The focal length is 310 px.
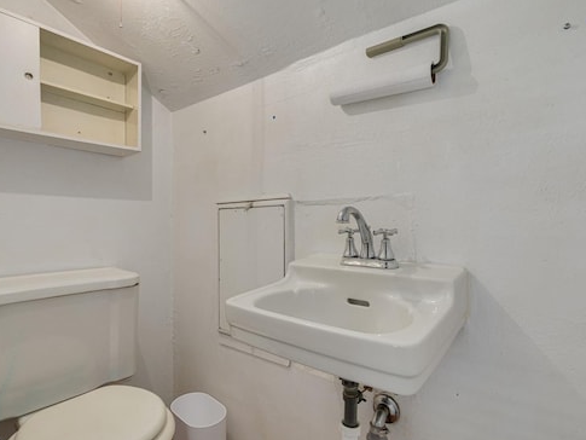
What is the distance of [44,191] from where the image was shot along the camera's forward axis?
3.95 feet

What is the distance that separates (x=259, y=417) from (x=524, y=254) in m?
1.08

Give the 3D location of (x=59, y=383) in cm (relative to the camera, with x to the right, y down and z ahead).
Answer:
(-78, 55, 103)

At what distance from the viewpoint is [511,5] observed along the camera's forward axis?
29.6 inches

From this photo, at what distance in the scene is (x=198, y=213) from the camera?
147 cm

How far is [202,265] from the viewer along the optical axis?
1446 millimetres

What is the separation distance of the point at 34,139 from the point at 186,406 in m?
1.23

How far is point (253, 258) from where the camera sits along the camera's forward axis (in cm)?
123

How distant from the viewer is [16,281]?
107 centimetres

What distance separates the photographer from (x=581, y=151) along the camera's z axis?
67 centimetres

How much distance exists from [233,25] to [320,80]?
35 centimetres

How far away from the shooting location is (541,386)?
70 cm

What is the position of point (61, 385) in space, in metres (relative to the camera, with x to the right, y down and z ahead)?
(-0.78, 0.55, 1.03)

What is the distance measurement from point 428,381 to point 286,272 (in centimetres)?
52

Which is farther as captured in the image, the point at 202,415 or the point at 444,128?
the point at 202,415

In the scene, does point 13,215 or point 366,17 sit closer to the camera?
point 366,17

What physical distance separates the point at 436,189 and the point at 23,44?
1375mm

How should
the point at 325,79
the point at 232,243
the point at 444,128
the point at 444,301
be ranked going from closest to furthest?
1. the point at 444,301
2. the point at 444,128
3. the point at 325,79
4. the point at 232,243

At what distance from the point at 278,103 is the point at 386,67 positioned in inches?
16.4

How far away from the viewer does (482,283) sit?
2.56 ft

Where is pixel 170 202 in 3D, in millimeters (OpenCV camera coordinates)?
(-635, -90, 1611)

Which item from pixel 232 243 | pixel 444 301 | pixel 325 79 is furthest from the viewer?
pixel 232 243

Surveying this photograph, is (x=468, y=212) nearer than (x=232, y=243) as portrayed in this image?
Yes
